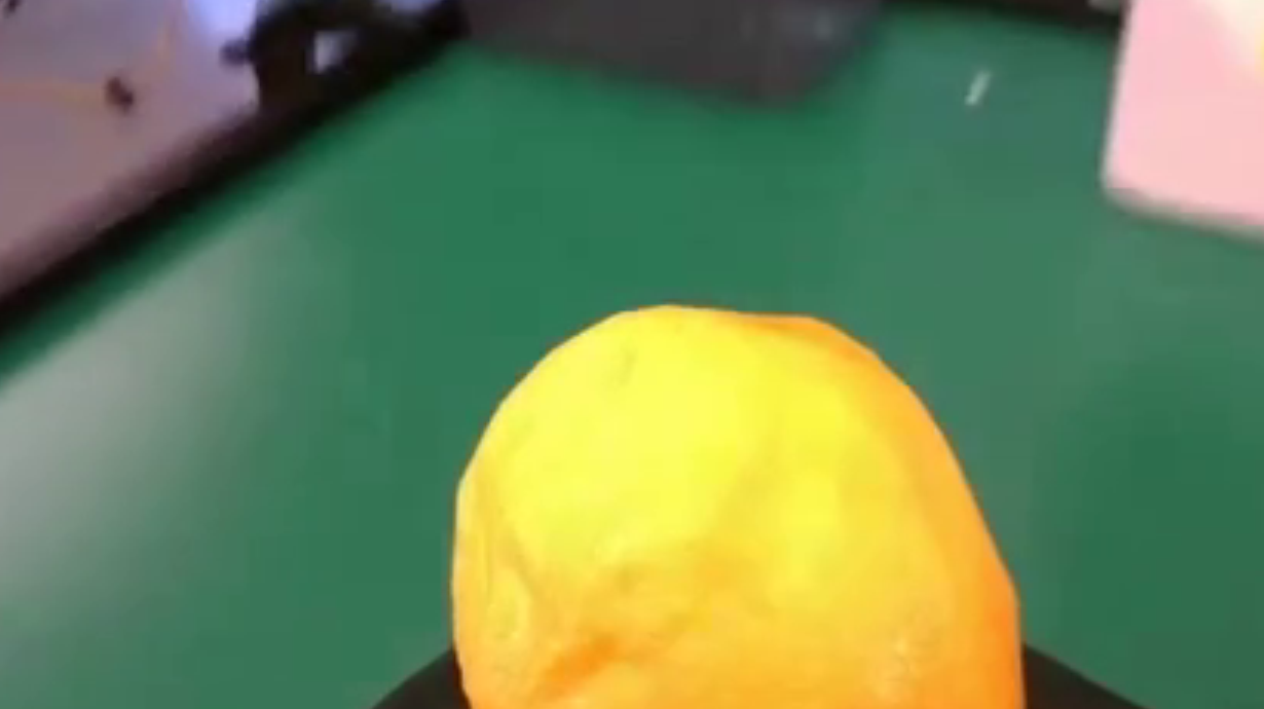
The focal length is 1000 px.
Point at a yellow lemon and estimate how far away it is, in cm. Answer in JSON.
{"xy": [738, 630], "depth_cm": 7.3}
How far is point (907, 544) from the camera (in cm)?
7.8
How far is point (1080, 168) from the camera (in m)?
0.407
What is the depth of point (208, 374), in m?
0.352
